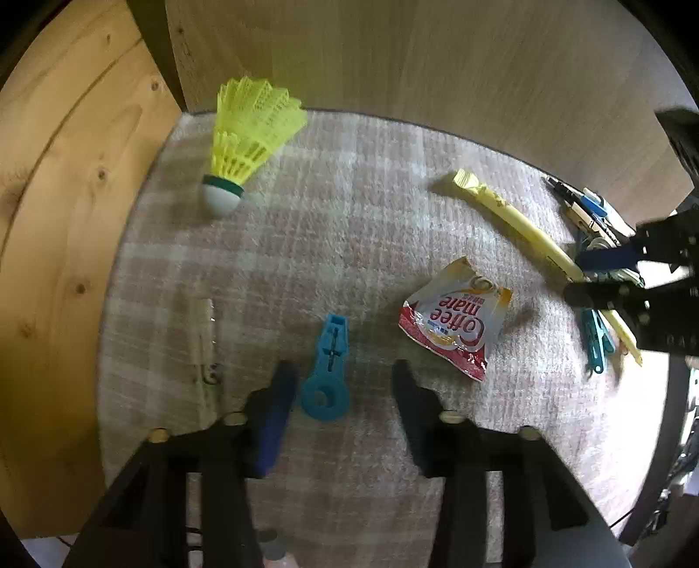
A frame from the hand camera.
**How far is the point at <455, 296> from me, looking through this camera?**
5in

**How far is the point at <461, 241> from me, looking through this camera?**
5in

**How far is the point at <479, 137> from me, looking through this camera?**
6in

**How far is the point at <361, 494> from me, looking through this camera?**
4in

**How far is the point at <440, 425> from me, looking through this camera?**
3in

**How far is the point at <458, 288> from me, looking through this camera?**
5in

